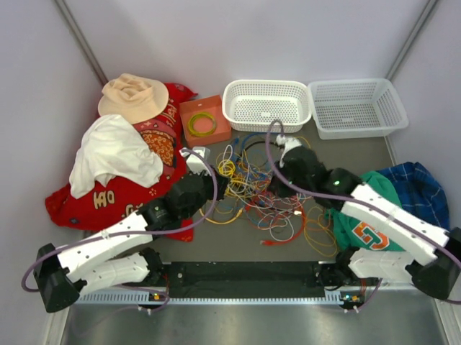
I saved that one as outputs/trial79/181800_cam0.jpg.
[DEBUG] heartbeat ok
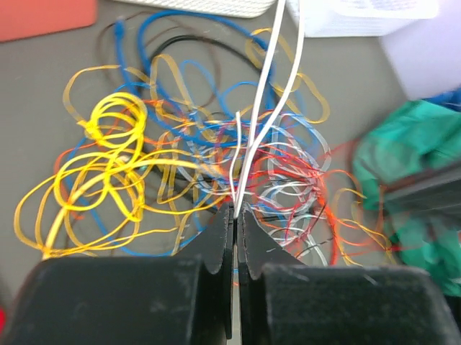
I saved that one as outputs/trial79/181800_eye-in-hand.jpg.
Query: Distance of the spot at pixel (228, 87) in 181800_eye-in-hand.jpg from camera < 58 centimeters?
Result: Yes.
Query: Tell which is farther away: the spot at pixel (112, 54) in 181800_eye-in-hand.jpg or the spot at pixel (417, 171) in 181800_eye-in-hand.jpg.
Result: The spot at pixel (417, 171) in 181800_eye-in-hand.jpg.
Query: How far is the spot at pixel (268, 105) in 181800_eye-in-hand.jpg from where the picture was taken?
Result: 44.9 centimeters.
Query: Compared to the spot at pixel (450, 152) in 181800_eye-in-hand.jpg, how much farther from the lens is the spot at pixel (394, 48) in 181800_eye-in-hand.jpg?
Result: 25.2 centimeters.
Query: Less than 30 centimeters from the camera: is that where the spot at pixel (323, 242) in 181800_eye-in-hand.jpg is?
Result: No.
